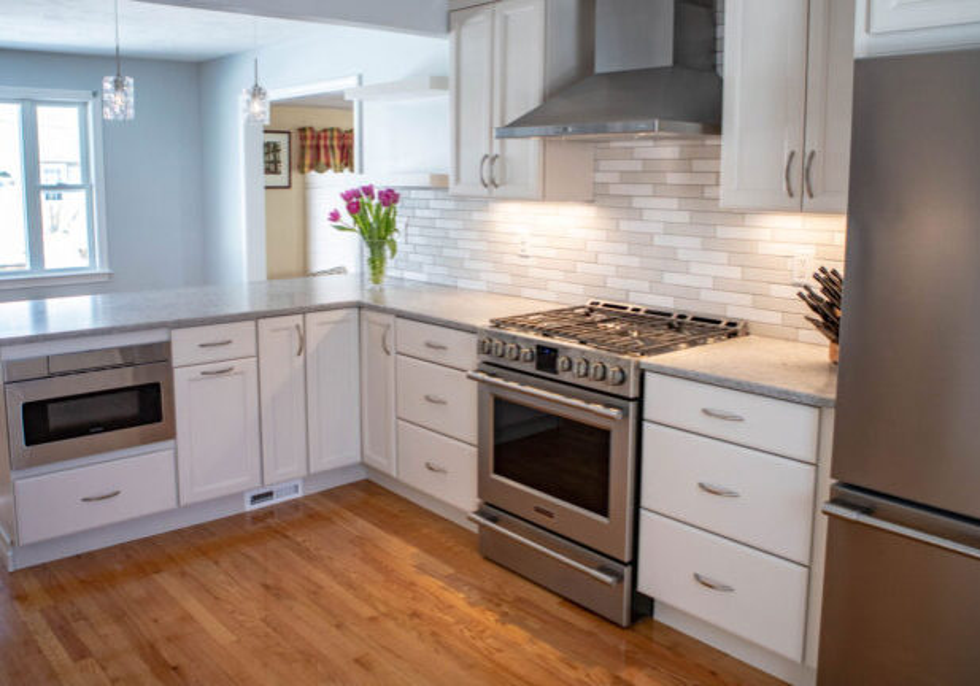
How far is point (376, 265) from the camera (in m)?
4.621
